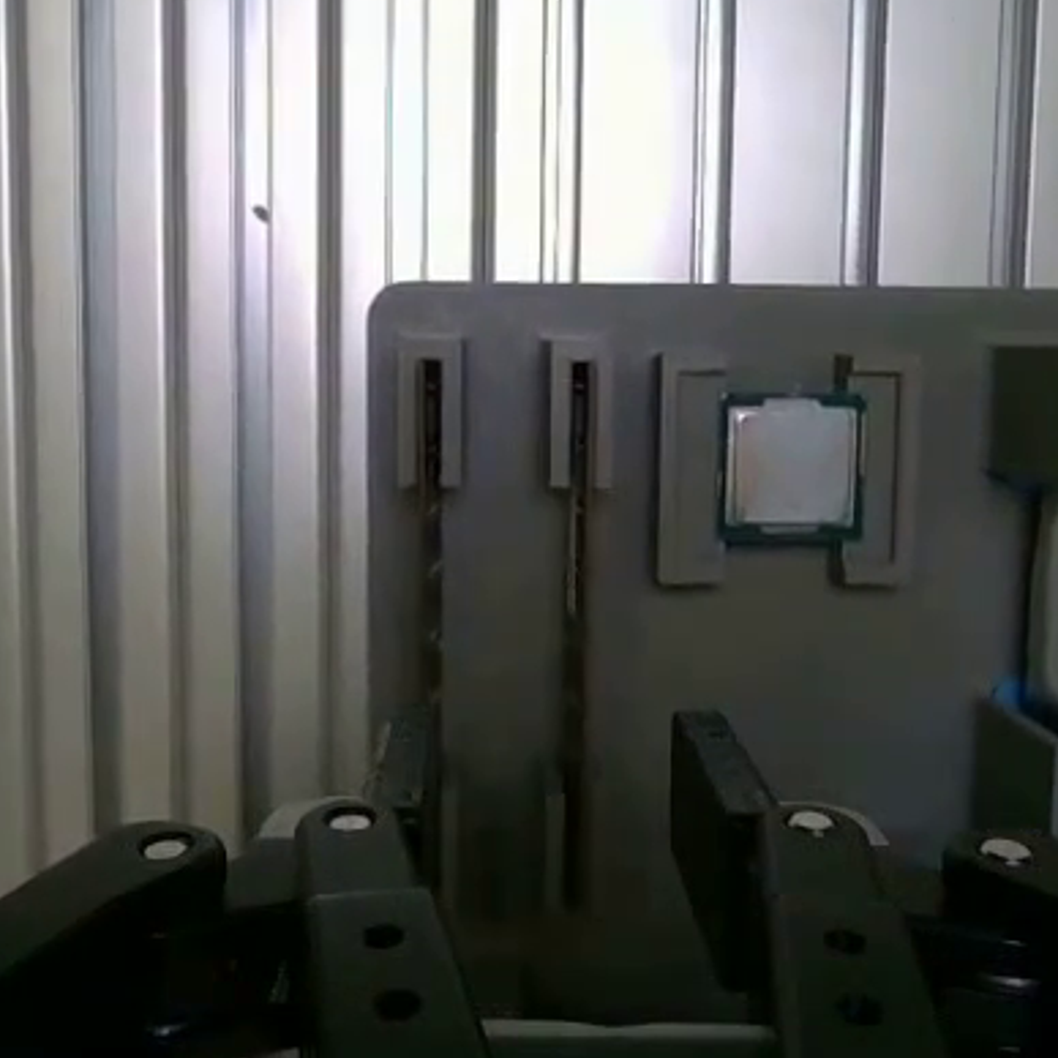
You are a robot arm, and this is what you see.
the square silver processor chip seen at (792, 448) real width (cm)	3.3
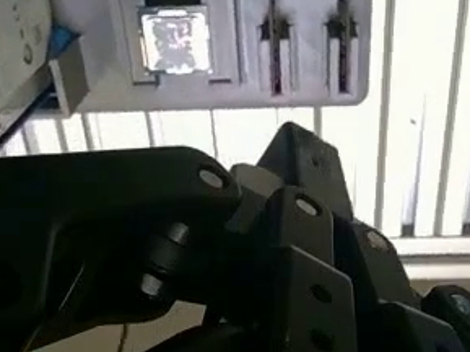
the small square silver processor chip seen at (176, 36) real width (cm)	3.6
